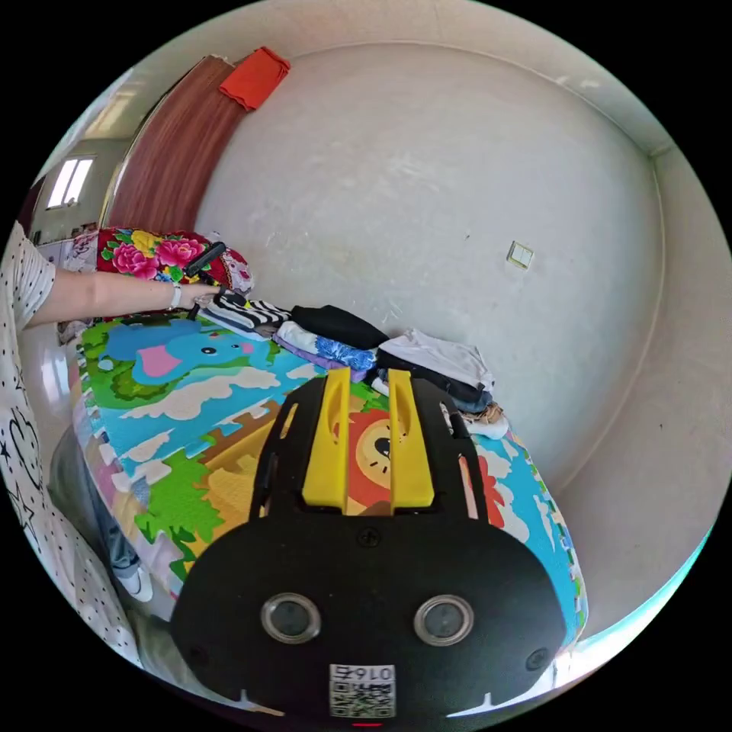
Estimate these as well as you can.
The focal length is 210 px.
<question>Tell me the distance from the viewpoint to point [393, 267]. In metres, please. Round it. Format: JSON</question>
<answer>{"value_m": 0.97}</answer>
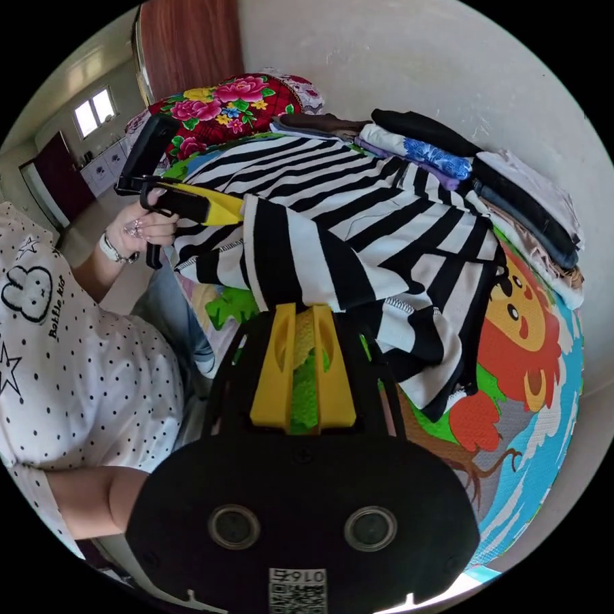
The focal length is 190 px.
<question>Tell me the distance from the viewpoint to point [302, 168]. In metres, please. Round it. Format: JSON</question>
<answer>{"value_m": 0.44}</answer>
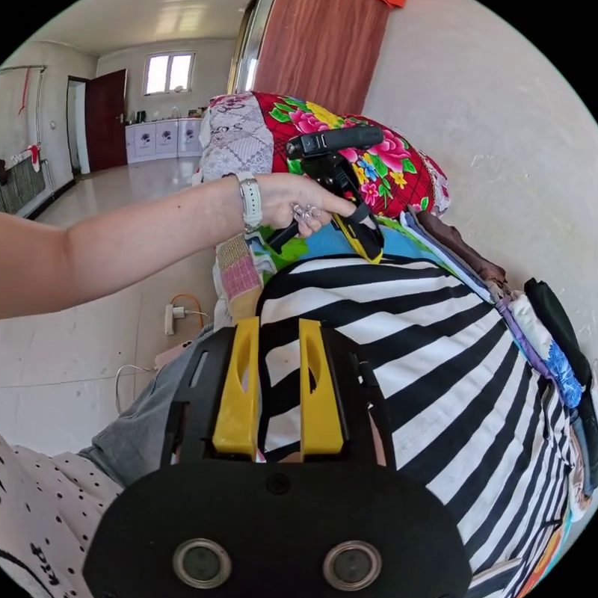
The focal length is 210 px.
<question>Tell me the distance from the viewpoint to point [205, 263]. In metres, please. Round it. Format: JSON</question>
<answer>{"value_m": 1.26}</answer>
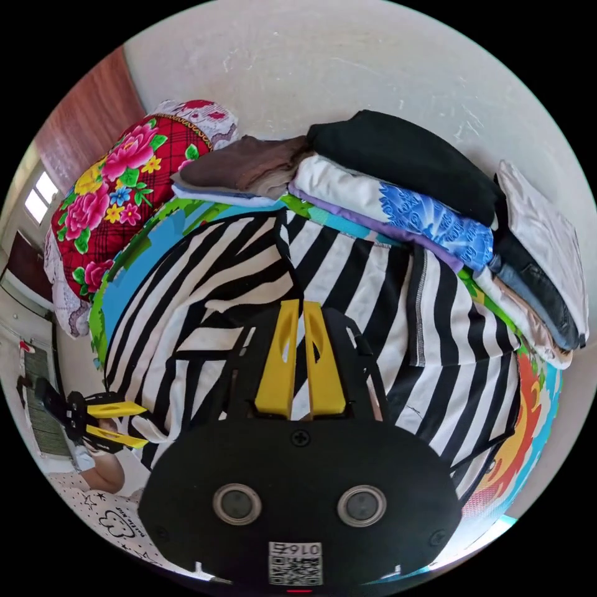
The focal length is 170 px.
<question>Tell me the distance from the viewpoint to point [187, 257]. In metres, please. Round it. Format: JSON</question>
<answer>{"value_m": 0.33}</answer>
